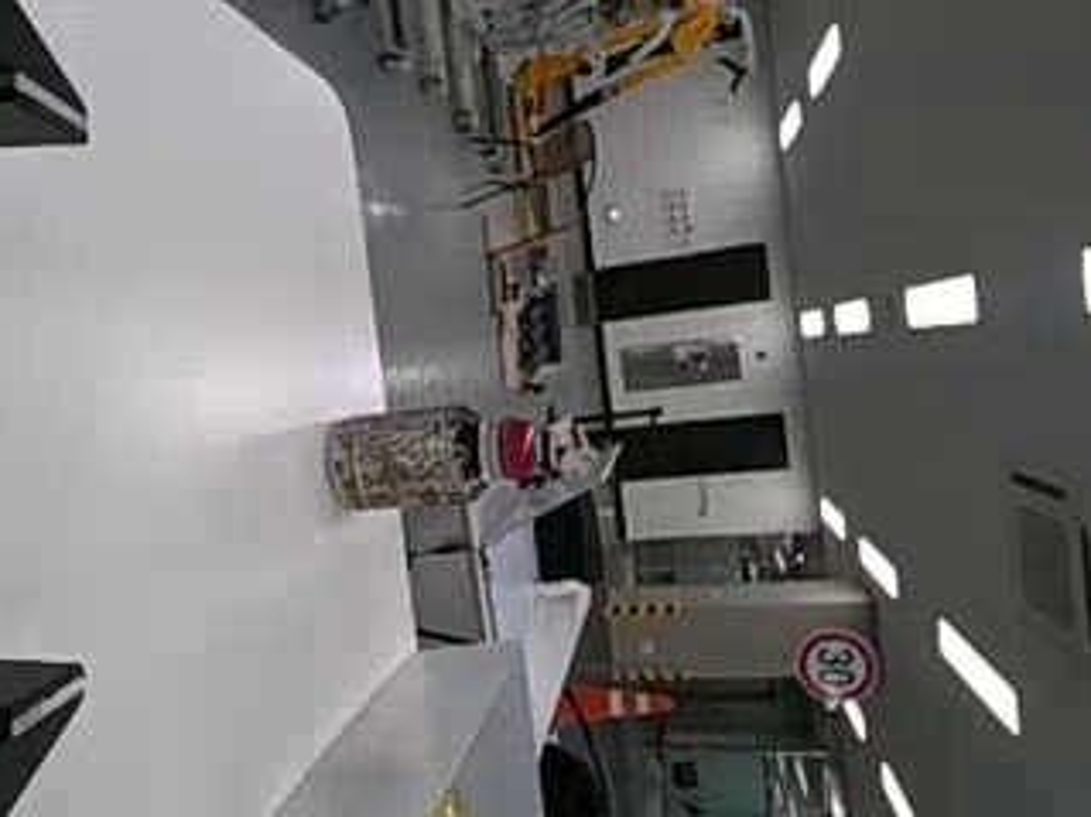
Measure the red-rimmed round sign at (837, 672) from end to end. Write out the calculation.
Actual size ≈ 44.2 cm
Edges: (837, 630), (837, 702)
Apparent size = 702 − 630 = 72 px
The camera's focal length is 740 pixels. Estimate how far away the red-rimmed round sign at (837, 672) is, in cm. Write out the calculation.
Depth = focal length × actual size ÷ apparent size = 740 × 44.2 ÷ 72 = 454.3 cm
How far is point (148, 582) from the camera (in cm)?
32.1
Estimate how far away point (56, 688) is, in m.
0.141
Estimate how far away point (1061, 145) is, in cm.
313.5
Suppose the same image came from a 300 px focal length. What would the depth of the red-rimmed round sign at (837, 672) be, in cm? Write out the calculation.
Depth = focal length × actual size ÷ apparent size = 300 × 44.2 ÷ 72 = 184.2 cm
